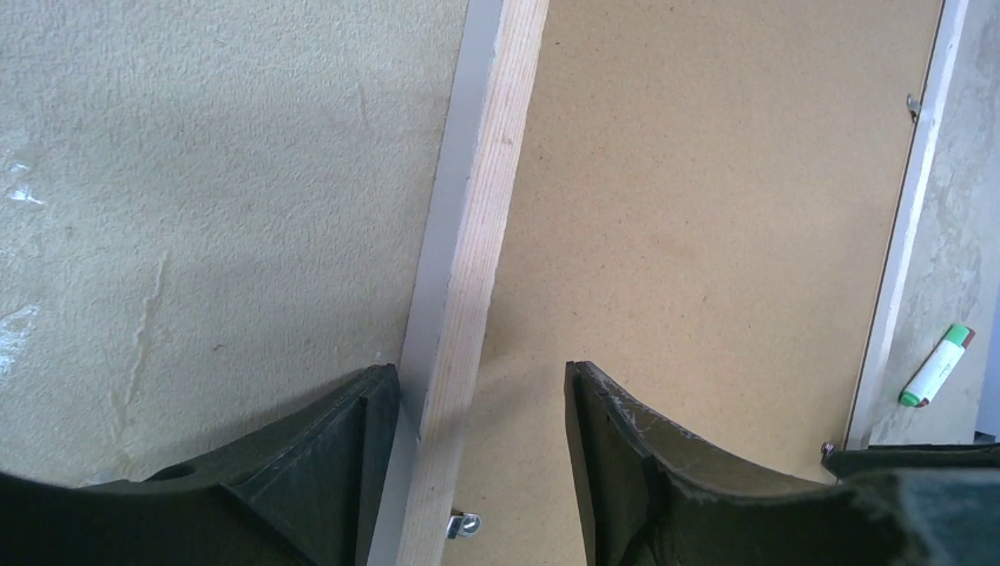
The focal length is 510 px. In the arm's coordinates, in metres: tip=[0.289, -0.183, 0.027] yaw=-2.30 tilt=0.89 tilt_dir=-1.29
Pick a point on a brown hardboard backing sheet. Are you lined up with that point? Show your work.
Brown hardboard backing sheet: pixel (717, 136)
Where the gripper would land if lowered straight down: (463, 365)
Error right in the picture ≈ 0.132 m
Error up in the picture ≈ 0.085 m
Picture right, in the arm's axes = (cos(yaw), sin(yaw)) = (cos(-2.30), sin(-2.30)) = (-0.666, -0.746)
Picture up, in the arm's axes = (-sin(yaw), cos(yaw)) = (0.746, -0.666)
Move = error right * picture right + error up * picture up = 0.132 * (-0.666, -0.746) + 0.085 * (0.746, -0.666) = (-0.025, -0.155) m
Target = tip + move = (0.289, -0.183) + (-0.025, -0.155) = (0.264, -0.338) m
Length of the move = sqrt((-0.025)^2 + (-0.155)^2) = 0.157 m
Lined up (within 0.02 m)? 0.157 >= 0.02, so no
